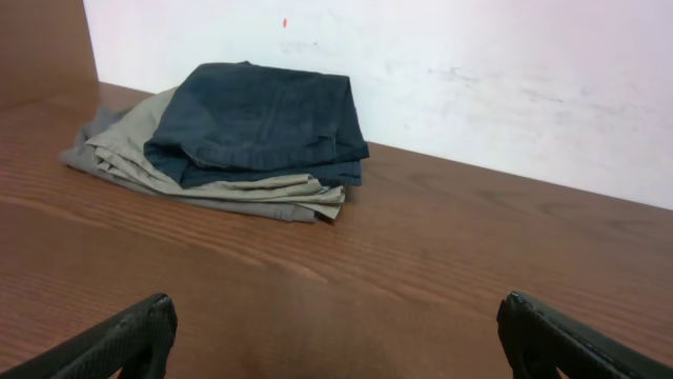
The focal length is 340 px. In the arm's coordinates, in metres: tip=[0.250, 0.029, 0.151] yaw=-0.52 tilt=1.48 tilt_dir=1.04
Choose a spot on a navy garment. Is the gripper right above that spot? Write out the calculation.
Navy garment: at (258, 121)
Going straight down, the gripper lands: below the image
Offset right in the image ≈ -0.088 m
Offset up in the image ≈ 0.351 m
Image right, in the arm's axes = (cos(yaw), sin(yaw)) = (cos(-0.52), sin(-0.52)) = (0.868, -0.497)
Image up, in the arm's axes = (-sin(yaw), cos(yaw)) = (0.497, 0.868)
Move = offset right · image right + offset up · image up = -0.088 · (0.868, -0.497) + 0.351 · (0.497, 0.868) = (0.098, 0.348) m
Target = tip + move = (0.250, 0.029) + (0.098, 0.348) = (0.348, 0.377) m
Distance to move = √(0.098² + 0.348²) = 0.362 m
Lined up (within 0.02 m)? 0.362 ≥ 0.02, so no
